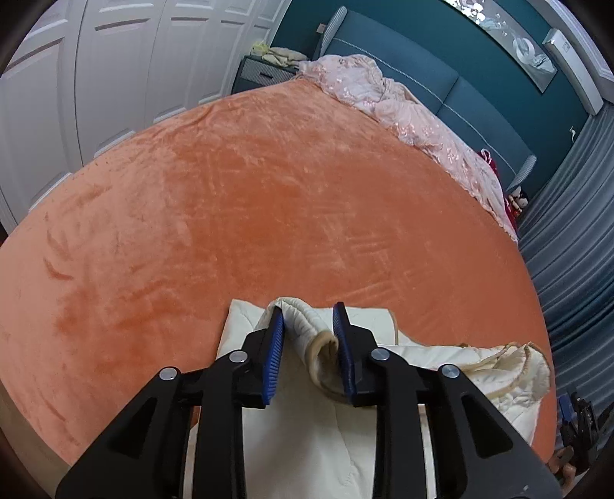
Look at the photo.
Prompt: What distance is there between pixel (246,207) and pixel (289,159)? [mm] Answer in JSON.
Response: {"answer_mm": 185}

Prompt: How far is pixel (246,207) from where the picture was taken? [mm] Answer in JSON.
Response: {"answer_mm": 325}

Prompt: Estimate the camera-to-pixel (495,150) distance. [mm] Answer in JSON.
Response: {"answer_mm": 1171}

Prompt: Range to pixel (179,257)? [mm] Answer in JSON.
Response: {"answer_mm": 238}

